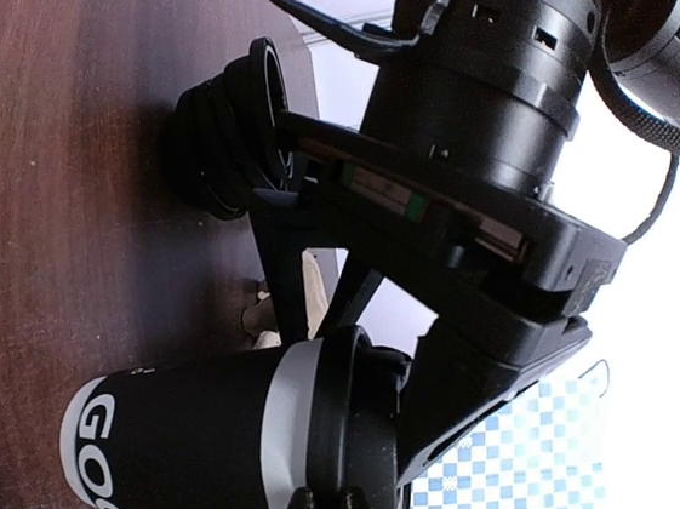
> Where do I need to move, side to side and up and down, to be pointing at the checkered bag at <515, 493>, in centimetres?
16 centimeters right and 18 centimeters down.
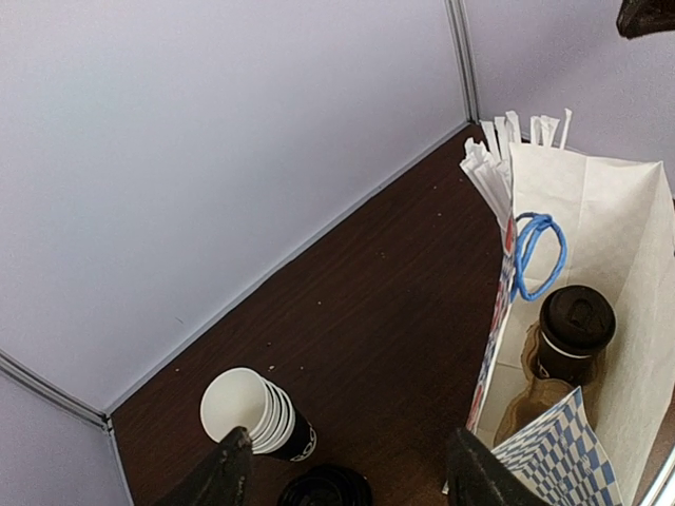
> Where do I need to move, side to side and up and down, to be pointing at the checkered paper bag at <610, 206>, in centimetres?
25 centimeters right and 3 centimeters up.
